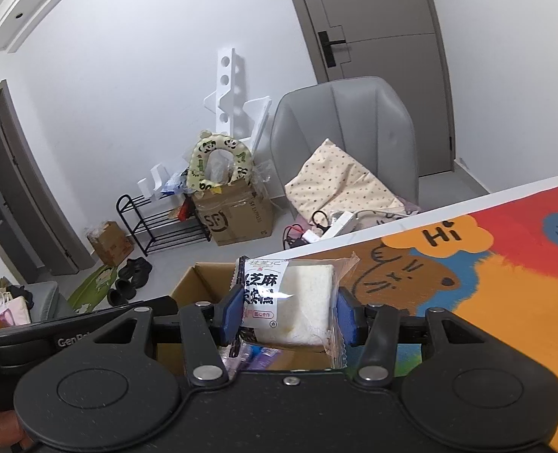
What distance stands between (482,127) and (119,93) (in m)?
2.361

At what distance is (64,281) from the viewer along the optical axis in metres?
2.316

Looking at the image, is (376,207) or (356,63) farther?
(356,63)

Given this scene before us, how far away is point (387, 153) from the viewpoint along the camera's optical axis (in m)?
0.842

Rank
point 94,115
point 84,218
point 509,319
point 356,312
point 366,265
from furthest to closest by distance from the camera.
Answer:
point 84,218 → point 94,115 → point 366,265 → point 509,319 → point 356,312

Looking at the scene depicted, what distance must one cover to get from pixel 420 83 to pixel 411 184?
3.765ft

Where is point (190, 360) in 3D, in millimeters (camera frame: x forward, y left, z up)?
(62, 22, -33)

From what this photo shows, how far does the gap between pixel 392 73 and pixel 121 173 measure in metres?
2.095

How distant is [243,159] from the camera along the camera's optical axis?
1527mm

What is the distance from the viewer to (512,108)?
88.9 centimetres

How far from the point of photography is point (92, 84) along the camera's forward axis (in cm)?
156.8

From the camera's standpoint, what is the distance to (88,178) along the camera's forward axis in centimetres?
200.4

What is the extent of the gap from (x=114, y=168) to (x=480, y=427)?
94.03 inches

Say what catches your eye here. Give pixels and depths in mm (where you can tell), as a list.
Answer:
- clear-wrapped white cake packet (298, 303)
- colourful cartoon mat (491, 296): 253 mm

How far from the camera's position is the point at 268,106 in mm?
1459

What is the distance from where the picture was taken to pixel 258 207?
68.37 inches

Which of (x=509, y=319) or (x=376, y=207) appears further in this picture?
(x=376, y=207)

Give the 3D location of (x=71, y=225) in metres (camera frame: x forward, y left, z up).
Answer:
(2.153, 1.970, 0.004)
